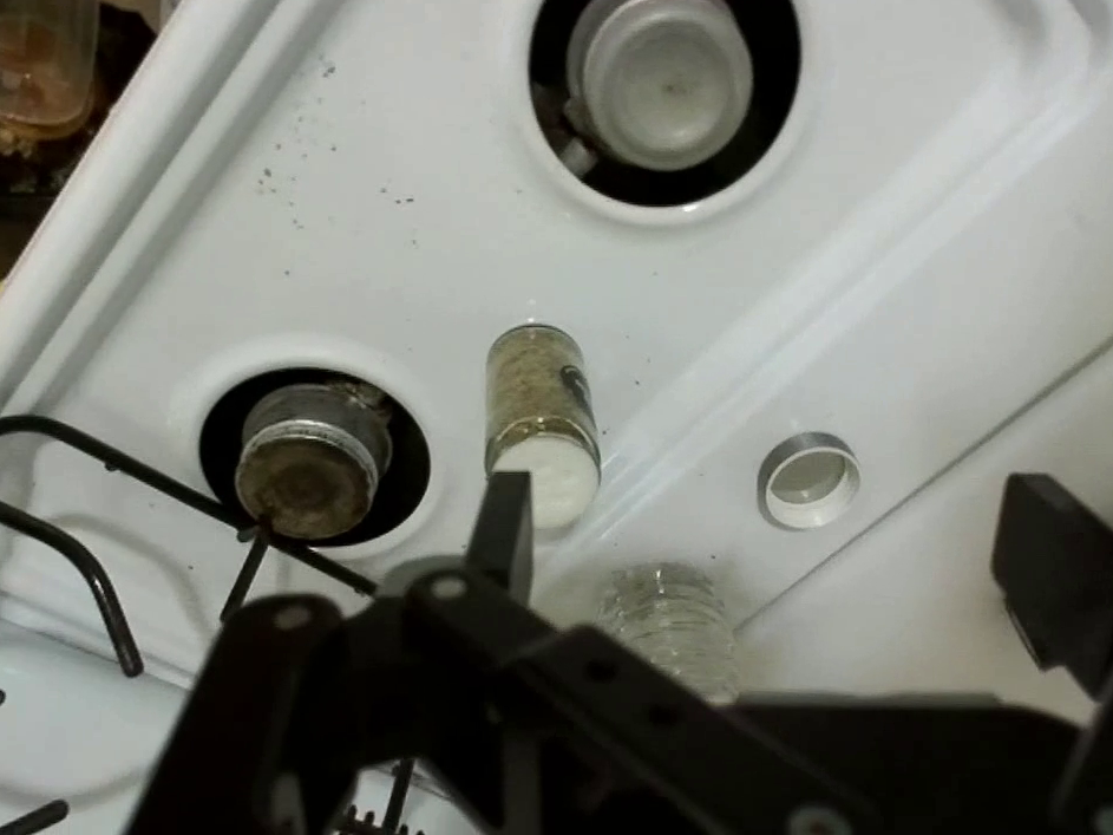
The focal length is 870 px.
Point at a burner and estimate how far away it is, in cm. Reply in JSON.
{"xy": [309, 480], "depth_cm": 38.3}
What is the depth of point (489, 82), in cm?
31.5
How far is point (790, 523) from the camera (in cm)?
39.4
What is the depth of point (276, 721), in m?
0.09
